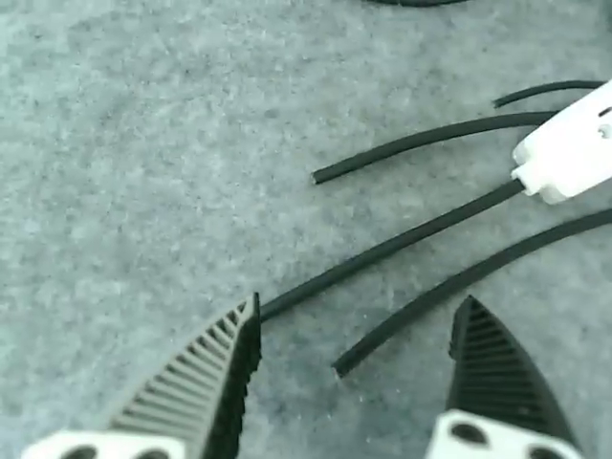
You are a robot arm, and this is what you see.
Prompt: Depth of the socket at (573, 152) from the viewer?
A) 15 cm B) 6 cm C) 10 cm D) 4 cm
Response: A

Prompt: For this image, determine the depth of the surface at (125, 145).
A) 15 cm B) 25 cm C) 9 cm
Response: A

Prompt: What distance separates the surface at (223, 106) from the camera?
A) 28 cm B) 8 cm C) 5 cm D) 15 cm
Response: D

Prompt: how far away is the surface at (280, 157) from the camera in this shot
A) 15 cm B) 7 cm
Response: A

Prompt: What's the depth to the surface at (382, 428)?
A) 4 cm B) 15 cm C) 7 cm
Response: B

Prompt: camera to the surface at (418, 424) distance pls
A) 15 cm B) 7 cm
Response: A

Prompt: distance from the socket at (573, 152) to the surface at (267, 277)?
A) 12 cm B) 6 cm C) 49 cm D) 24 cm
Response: A

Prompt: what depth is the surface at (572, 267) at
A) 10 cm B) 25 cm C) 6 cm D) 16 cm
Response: D

